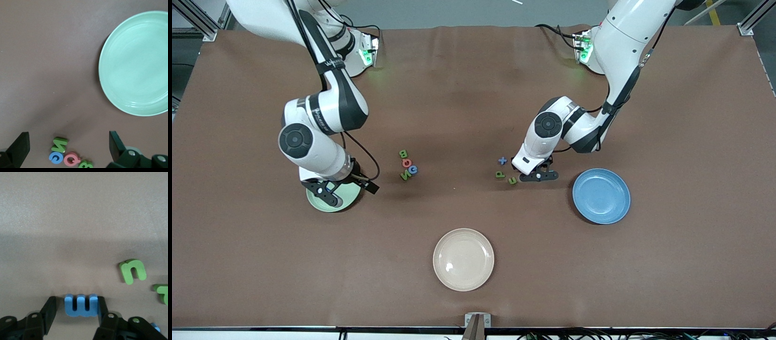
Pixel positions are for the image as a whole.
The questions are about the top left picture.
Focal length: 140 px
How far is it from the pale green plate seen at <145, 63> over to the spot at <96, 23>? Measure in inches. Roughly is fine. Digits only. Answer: 5
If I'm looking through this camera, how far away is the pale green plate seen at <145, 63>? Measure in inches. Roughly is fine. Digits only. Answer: 11
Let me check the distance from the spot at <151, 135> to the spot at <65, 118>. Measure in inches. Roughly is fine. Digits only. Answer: 8
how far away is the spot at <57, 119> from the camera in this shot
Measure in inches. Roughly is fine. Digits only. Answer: 12
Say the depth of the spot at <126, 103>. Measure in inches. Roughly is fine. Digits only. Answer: 11
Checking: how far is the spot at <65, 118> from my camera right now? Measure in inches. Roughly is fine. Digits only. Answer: 12
